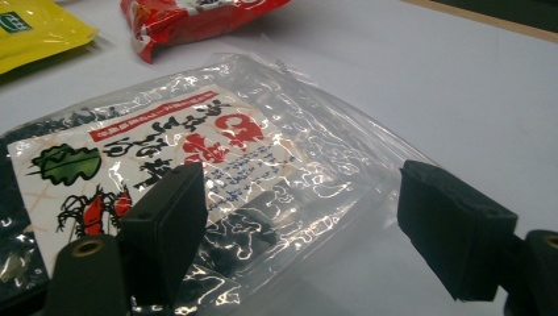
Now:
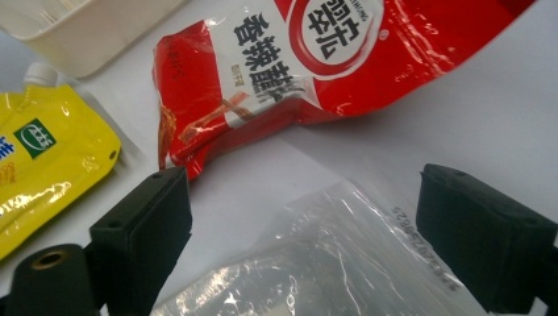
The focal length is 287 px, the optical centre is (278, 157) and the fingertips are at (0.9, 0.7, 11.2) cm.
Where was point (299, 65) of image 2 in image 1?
out of view
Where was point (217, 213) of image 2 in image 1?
[175, 69]
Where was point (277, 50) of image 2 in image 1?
out of view
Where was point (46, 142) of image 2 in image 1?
[23, 27]
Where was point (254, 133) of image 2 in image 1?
[202, 30]
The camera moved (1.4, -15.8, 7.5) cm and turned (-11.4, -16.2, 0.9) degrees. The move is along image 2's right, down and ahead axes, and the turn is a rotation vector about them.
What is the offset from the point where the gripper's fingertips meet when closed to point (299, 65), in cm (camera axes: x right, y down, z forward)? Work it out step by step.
In image 1: out of view, so can't triangulate
Depth by eye ≈ 17.6 cm
Right of the camera = (x − centre x) × depth ÷ focal length = (299 − 278) × 17.6 ÷ 287 = 1.3 cm
Down from the camera = (y − centre y) × depth ÷ focal length = (65 − 157) × 17.6 ÷ 287 = -5.6 cm
Offset = (right, down, depth) − fingertips = (1.3, -5.6, 17.6) − (0.9, 0.7, 11.2) = (0.4, -6.3, 6.4) cm
Between the fingers? no
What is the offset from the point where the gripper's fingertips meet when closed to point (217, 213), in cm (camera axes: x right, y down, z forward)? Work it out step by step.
In image 1: (175, 69)
Lens distortion: small
With the camera's turn undone = (175, 69) rotated by (11.4, 16.2, -0.9) degrees = (254, 10)
Parallax in y = 10 − 213 = -203 px
Pixels from centre = 10 − 157 = -147 px
Depth = (focal length × move down − pixels from centre × move ahead) ÷ parallax = (287 × (-15.8) − (-147) × 7.5) ÷ (-203) = (-4534.6 − (-1102.5)) ÷ (-203) = -3432.1 ÷ (-203) = 16.9 cm
Right of the camera = (x − centre x) × depth ÷ focal length = (217 − 278) × 16.9 ÷ 287 = -3.6 cm
Down from the camera = (y − centre y) × depth ÷ focal length = (213 − 157) × 16.9 ÷ 287 = 3.3 cm
Offset = (right, down, depth) − fingertips = (-3.6, 3.3, 16.9) − (0.9, 0.7, 11.2) = (-4.5, 2.6, 5.7) cm
Between the fingers? no
